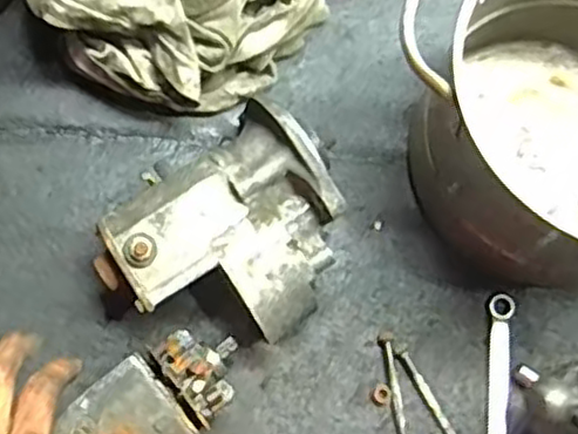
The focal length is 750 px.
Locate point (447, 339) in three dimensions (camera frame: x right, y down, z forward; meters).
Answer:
(0.120, 0.093, 0.587)

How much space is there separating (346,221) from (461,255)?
0.093 metres

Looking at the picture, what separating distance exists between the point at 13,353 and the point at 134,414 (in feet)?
0.296

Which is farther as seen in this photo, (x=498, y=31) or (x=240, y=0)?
(x=498, y=31)

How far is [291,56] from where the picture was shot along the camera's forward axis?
0.632 metres

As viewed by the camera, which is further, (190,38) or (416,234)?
(416,234)

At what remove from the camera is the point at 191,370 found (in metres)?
0.509

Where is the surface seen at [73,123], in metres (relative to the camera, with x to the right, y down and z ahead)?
(-0.178, -0.077, 0.607)

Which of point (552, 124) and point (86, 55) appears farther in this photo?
point (552, 124)

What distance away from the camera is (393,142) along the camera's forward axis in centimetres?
62.2

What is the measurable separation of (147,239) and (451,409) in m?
0.261

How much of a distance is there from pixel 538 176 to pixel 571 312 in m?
0.111

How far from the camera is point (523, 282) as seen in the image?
1.931 ft

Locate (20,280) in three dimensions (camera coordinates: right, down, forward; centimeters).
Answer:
(-21.0, 5.0, 57.8)

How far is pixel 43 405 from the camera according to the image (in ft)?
1.372

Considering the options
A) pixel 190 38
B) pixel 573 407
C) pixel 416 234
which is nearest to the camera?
pixel 573 407

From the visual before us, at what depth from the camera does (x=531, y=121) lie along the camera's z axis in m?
0.635

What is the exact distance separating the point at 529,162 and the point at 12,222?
420 millimetres

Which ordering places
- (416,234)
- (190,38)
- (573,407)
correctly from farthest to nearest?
(416,234) > (190,38) > (573,407)

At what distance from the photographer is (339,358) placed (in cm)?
58.1

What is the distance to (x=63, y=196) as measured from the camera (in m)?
0.593

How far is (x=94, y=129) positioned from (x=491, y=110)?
32.9cm

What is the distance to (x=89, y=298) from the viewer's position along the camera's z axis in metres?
0.577
